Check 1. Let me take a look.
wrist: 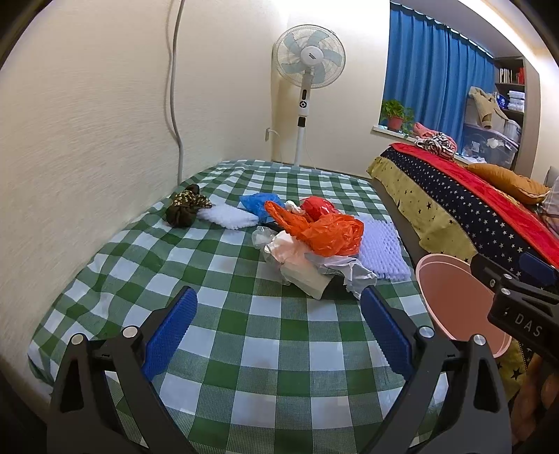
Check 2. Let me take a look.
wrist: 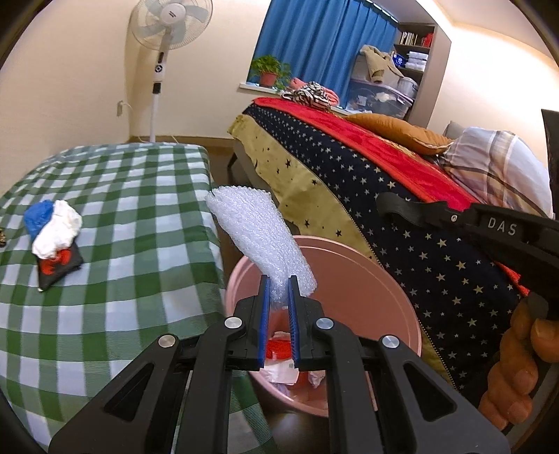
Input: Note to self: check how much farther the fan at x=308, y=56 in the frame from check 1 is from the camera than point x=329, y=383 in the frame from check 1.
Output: It's 0.778m farther away.
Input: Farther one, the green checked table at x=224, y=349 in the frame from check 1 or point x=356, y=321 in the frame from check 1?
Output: Point x=356, y=321 in the frame from check 1 sits farther back.
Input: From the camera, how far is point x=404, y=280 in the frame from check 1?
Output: Depth: 0.258m.
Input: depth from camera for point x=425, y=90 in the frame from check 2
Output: Looks like 1.667m.
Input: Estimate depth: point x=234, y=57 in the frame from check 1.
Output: It's 0.535m away.
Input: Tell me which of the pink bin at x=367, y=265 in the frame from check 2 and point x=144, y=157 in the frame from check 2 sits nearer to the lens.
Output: The pink bin at x=367, y=265 in the frame from check 2 sits closer.
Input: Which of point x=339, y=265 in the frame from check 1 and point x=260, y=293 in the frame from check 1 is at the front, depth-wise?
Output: That would be point x=339, y=265 in the frame from check 1.
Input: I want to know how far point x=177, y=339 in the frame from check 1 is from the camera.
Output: I'd estimate 0.080m.
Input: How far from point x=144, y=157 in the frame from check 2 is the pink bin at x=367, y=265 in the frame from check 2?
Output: About 0.471m.
